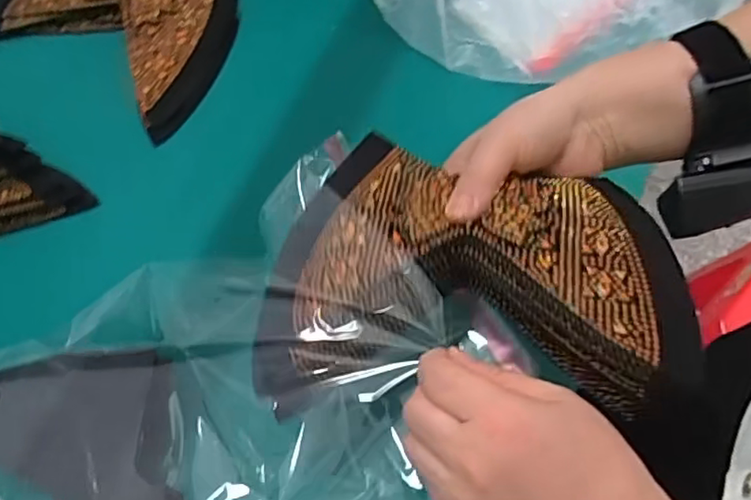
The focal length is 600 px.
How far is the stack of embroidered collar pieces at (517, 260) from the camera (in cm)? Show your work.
Opposite edges: (260, 318), (700, 335)
Real size ≈ 25.1 cm
Size in the image = √((700 - 260)² + (335 - 318)²) = 440 px
Depth = focal length · real size / size in the image = 600 · 25.1 / 440 = 34.2 cm
